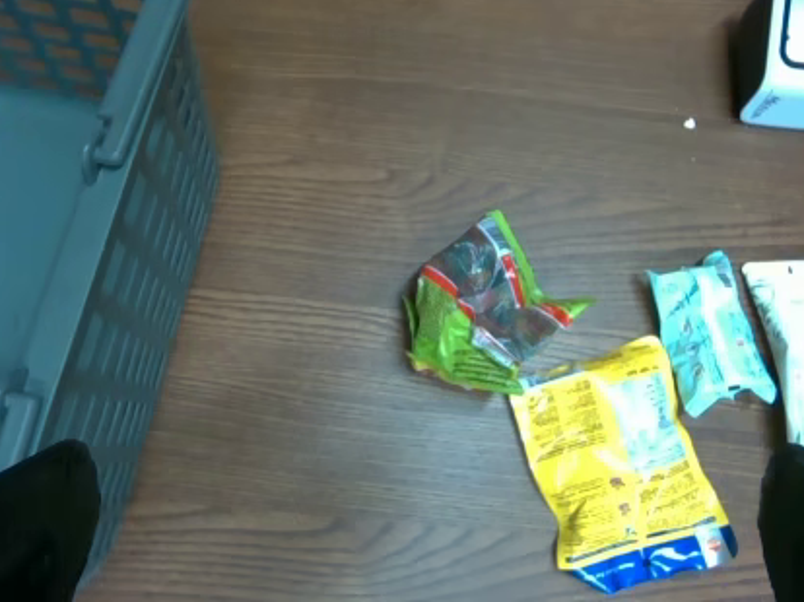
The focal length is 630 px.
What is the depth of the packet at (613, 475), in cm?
50.2
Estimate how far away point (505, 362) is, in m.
0.47
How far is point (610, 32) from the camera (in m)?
0.62
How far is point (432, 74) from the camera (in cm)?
58.5
